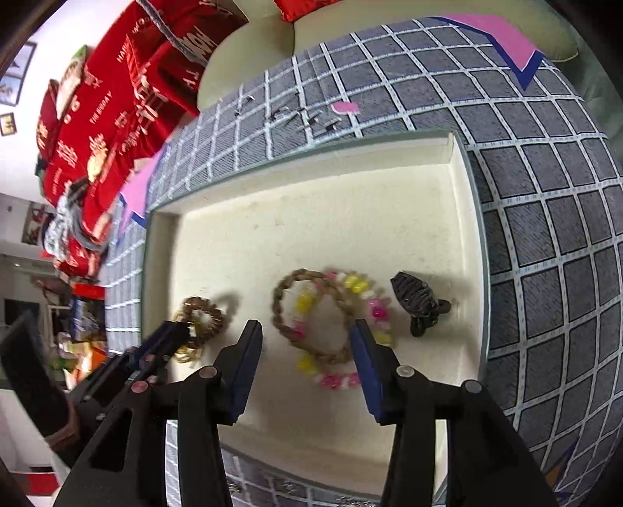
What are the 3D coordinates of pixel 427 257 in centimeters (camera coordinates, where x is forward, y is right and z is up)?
(12.6, 7.0, 0.5)

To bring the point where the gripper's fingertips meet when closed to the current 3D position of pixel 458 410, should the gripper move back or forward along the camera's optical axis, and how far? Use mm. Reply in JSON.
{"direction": "back", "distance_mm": 72}

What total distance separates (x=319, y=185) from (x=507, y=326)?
0.511 feet

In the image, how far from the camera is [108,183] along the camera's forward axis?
847mm

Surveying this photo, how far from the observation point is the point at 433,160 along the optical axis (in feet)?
0.402

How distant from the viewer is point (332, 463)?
4.93 inches

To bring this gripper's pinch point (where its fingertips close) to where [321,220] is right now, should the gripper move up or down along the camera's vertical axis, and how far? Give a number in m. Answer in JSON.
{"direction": "up", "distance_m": 0.067}

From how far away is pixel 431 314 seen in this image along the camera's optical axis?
0.109 m

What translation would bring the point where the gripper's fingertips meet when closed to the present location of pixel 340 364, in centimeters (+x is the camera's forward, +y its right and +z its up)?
(0.8, 2.1, -2.3)

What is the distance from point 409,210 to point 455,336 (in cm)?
7.9

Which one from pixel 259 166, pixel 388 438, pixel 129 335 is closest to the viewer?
pixel 388 438

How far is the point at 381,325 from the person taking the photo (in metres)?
0.130

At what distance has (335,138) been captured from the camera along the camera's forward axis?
0.543ft

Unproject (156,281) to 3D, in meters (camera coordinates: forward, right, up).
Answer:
(0.230, -0.165, -0.017)

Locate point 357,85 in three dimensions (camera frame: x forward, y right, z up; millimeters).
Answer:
(162, 45, 158)

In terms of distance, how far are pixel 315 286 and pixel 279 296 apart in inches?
1.04

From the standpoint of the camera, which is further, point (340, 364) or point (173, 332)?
point (173, 332)

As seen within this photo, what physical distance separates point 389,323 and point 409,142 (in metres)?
0.104

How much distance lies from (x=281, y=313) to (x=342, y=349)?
4.8 centimetres

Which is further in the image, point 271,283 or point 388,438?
point 271,283

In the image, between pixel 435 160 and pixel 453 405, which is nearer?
pixel 453 405

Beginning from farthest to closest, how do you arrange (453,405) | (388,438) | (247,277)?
(247,277)
(388,438)
(453,405)

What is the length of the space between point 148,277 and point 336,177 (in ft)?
0.711

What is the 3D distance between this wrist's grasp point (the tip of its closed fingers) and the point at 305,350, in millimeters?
24

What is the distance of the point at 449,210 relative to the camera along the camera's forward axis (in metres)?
0.122

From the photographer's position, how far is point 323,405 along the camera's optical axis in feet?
0.463

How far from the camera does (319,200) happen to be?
0.162 metres
